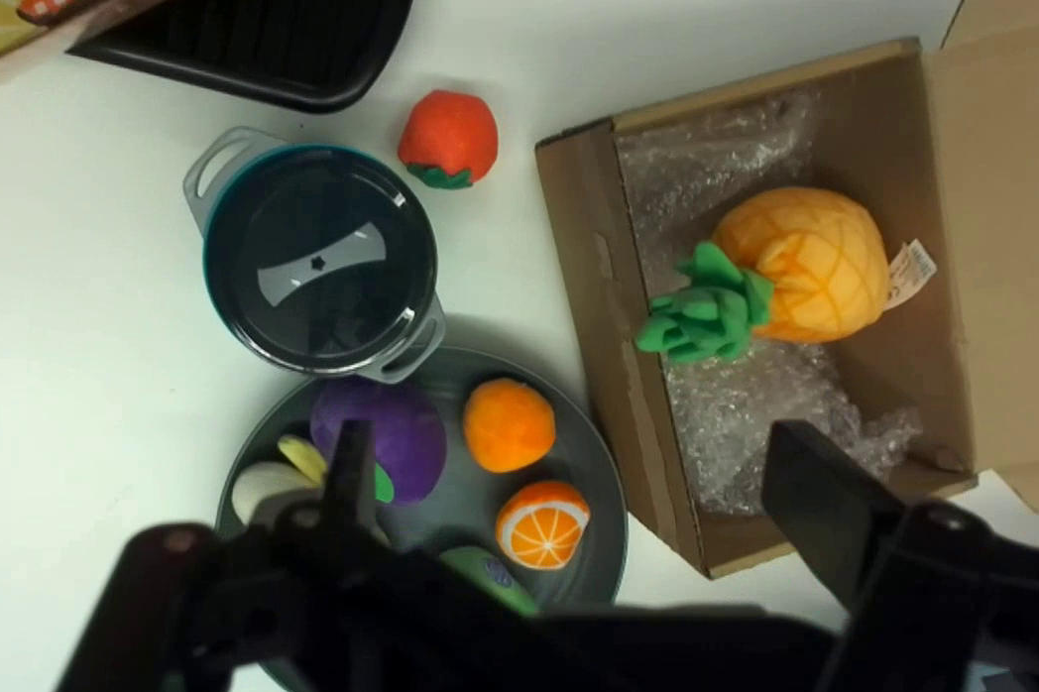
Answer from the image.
Pushing the dark glassy lid rightward: does that bring it nearer the image centre?

yes

Which of the tomato at 448,136 or the dark glassy lid could be photographed in full against the smaller backdrop?

the tomato

Would placing the dark glassy lid require more free space than placing the tomato at 448,136?

yes

If paint floods the photo upward from the bottom, does the dark glassy lid stay clear of it longer than the tomato at 448,136?

no

Would turning the camera to the right make the blue pot at 225,168 drift toward the edge of the frame?

yes

Viewed upside down, would the tomato at 448,136 look lower in the photo than the dark glassy lid?

yes

